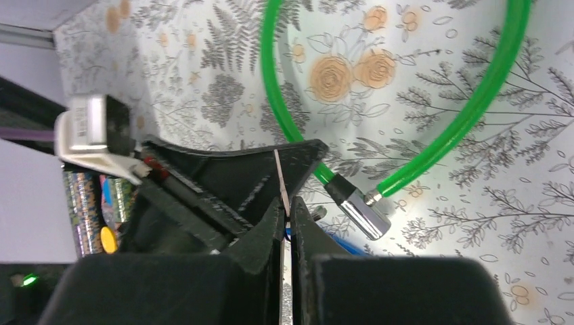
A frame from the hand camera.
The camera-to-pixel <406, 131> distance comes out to 225 millimetres.
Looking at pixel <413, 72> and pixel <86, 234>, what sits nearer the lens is pixel <413, 72>.
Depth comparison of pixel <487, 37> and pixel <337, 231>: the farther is pixel <337, 231>.
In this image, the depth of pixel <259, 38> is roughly 291 millimetres.
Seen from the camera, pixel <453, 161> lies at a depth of 210 millimetres.
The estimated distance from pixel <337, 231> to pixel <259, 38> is 203 millimetres.
